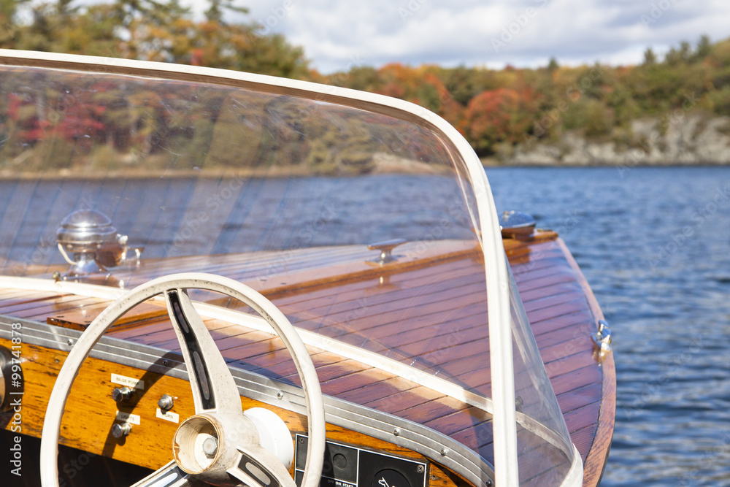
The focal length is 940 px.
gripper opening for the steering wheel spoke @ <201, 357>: 41 mm
